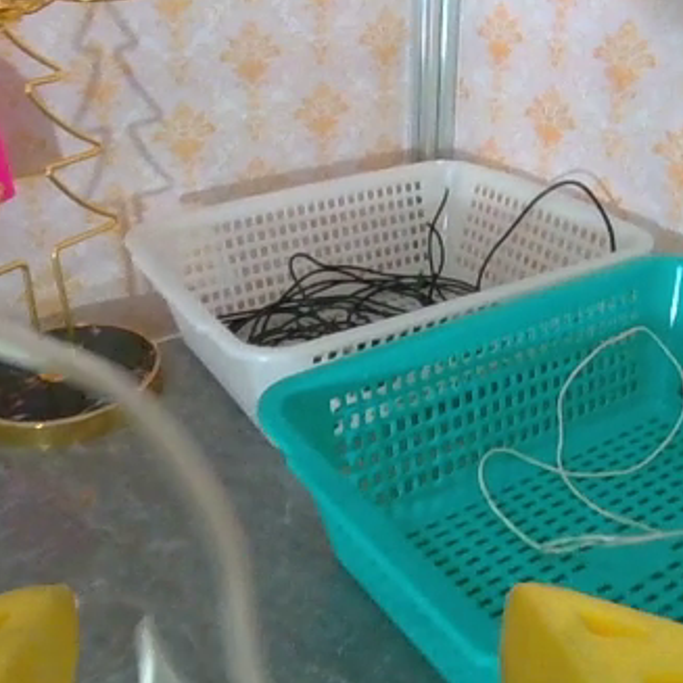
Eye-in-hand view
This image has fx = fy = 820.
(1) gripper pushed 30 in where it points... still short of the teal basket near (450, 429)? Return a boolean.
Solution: false
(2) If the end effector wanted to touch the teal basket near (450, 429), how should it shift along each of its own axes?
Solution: right 4 in / down 8 in / forward 14 in
